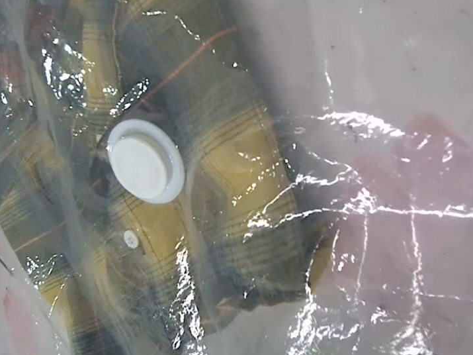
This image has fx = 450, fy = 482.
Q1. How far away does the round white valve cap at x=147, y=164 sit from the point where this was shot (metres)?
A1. 0.255 metres

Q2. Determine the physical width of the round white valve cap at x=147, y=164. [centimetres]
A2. 5.4 centimetres

